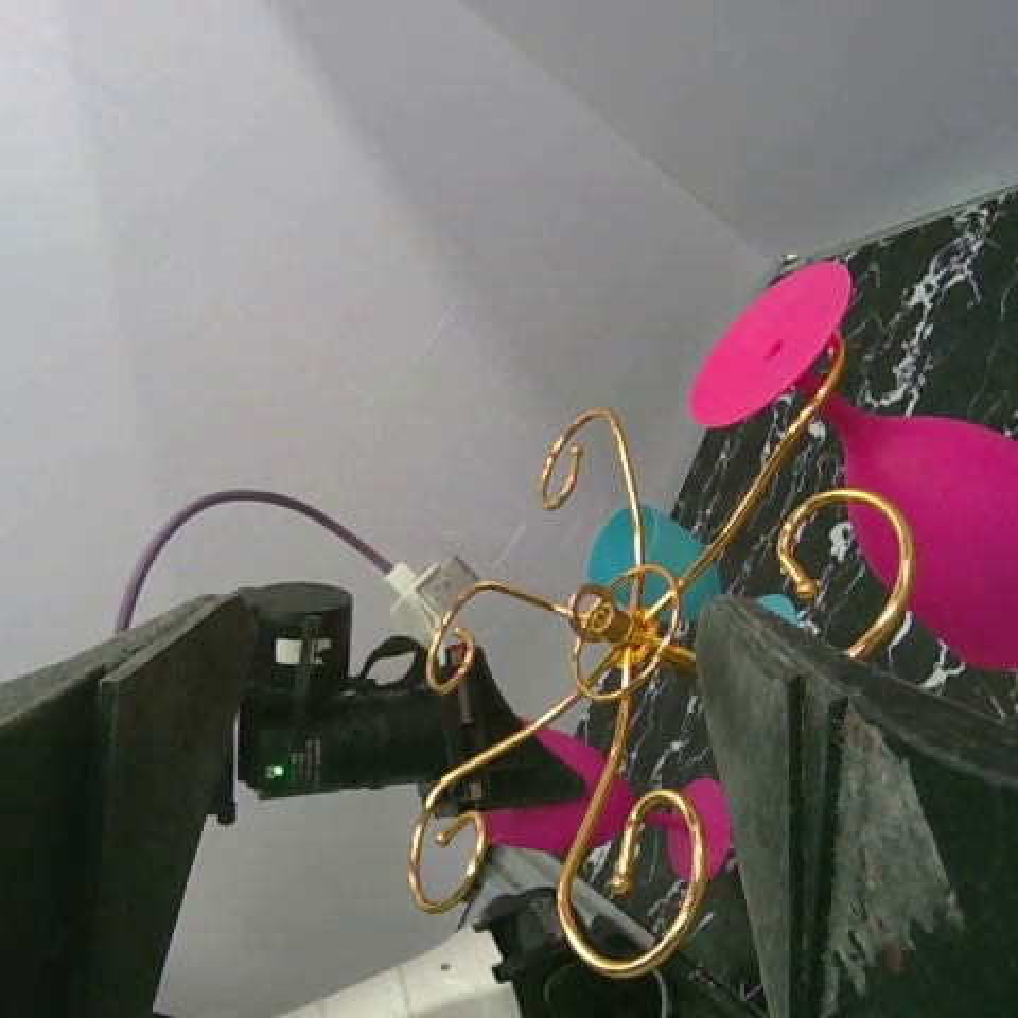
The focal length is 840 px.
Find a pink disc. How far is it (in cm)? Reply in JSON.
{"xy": [785, 329], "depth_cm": 30.4}
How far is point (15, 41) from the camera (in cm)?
70.0
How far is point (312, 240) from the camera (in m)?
0.805
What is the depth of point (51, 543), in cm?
72.0
